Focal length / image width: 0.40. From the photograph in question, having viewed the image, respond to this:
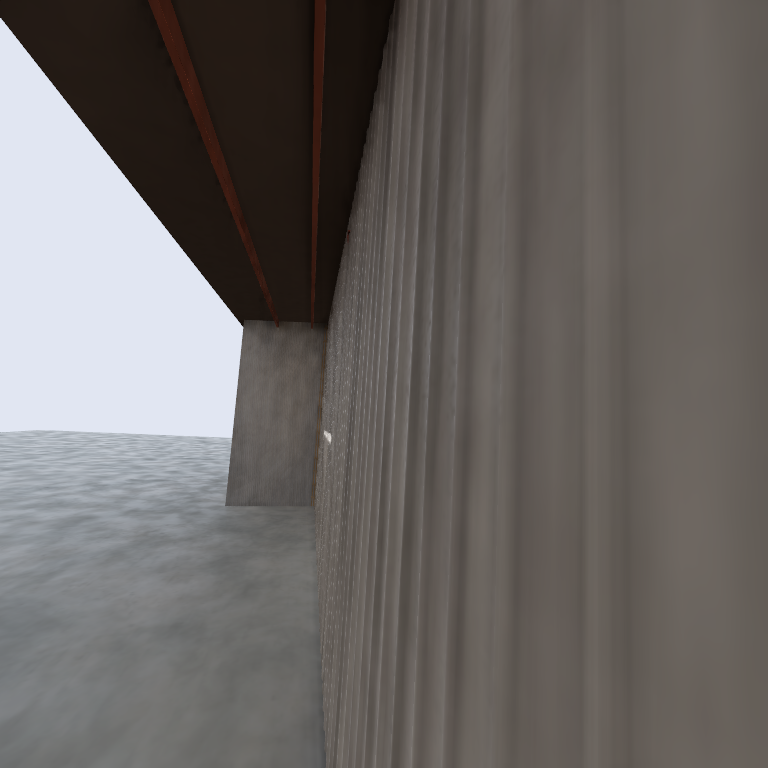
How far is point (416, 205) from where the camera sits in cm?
136.2

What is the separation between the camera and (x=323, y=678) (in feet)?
11.308

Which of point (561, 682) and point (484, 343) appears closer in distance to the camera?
point (561, 682)

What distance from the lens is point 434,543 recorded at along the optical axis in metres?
0.909

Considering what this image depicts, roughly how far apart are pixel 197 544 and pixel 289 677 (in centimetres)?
438.8

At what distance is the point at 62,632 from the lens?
4.112 metres

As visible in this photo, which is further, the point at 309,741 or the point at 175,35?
the point at 309,741

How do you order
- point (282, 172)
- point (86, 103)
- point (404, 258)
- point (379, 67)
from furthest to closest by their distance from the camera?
point (282, 172), point (86, 103), point (379, 67), point (404, 258)

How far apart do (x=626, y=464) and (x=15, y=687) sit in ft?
18.602

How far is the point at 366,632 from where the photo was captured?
165.0 centimetres

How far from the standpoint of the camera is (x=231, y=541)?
721.6cm

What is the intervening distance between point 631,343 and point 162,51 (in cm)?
400.2

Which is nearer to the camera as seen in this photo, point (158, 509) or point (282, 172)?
point (282, 172)

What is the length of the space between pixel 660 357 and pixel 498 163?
58.6cm

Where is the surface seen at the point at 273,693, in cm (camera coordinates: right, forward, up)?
(-112.3, 340.7, -314.5)

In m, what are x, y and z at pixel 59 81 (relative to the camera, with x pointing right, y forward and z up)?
(-2.791, 2.883, 2.601)

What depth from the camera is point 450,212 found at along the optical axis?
0.984 meters

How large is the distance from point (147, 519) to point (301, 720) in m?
7.224

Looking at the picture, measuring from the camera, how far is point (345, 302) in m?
4.440

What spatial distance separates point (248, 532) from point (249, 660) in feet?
14.079

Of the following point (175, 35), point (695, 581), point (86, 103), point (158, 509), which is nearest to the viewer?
point (695, 581)

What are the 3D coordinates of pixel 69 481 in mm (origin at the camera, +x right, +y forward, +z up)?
(-10878, 11594, -3372)

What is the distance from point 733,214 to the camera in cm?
30.1
